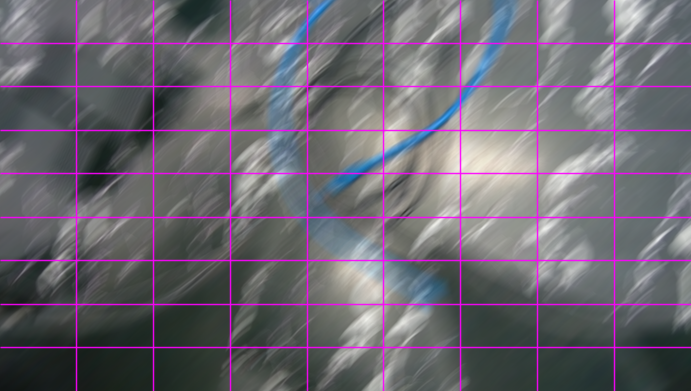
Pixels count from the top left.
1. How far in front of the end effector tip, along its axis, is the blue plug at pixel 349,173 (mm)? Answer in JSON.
{"result_mm": 144}
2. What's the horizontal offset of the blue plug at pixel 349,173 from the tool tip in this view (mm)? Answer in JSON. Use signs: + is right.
{"right_mm": 7}
